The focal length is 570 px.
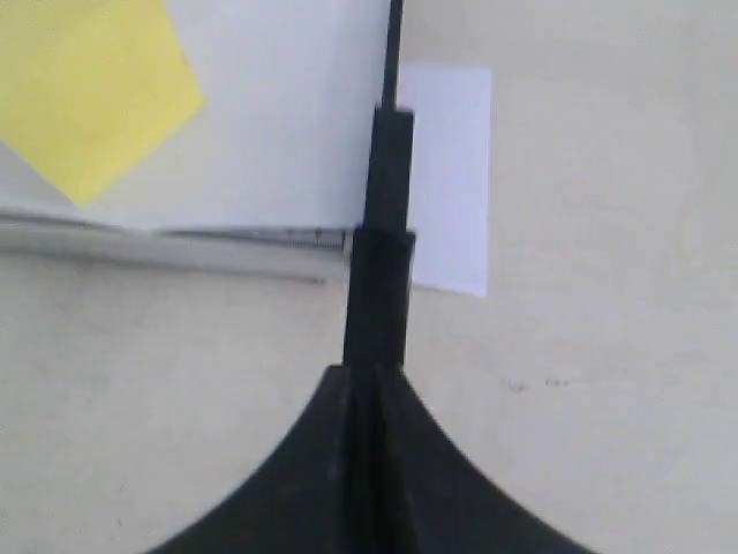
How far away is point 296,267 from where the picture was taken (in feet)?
0.739

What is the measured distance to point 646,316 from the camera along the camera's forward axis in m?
0.239

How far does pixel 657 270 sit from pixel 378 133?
0.136 meters

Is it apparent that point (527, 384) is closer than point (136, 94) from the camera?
No

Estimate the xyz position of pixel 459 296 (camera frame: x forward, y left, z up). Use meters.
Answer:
(0.242, -0.041, -0.022)

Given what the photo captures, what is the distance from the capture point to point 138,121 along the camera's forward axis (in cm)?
19.8

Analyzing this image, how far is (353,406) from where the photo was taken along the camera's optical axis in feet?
0.320

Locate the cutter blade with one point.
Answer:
(379,290)

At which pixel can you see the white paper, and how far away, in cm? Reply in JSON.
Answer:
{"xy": [290, 115], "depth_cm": 21.8}

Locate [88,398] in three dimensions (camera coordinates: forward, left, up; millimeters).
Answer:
(229, 110, -61)

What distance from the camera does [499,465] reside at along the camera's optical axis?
224mm

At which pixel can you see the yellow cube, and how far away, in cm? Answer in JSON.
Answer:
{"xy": [81, 94], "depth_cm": 17.1}

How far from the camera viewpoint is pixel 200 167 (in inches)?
8.39

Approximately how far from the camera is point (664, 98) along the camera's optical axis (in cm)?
26.5

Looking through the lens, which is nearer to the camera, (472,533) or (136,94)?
(472,533)

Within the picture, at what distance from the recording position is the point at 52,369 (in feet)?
0.762

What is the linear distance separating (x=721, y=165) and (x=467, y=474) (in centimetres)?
24.0

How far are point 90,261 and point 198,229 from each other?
0.224ft

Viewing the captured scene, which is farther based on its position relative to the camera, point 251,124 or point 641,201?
point 641,201

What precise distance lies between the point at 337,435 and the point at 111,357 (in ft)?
0.581
